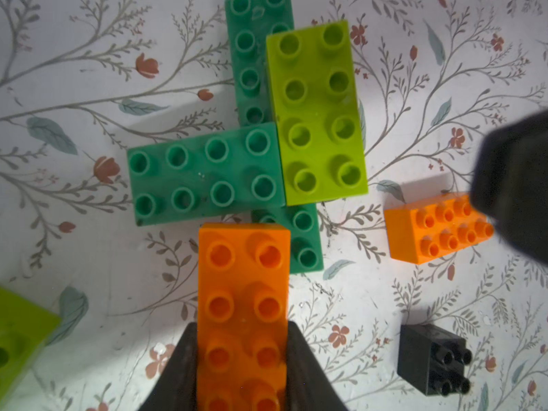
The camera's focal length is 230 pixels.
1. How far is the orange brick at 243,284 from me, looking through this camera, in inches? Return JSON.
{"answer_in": 2.8}
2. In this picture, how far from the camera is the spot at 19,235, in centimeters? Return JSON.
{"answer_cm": 8.7}
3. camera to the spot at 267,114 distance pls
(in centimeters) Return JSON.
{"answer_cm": 11.5}
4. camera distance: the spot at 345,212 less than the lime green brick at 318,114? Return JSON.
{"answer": false}
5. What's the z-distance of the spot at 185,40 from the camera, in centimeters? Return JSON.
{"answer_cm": 11.4}
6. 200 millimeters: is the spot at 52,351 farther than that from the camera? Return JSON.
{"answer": false}
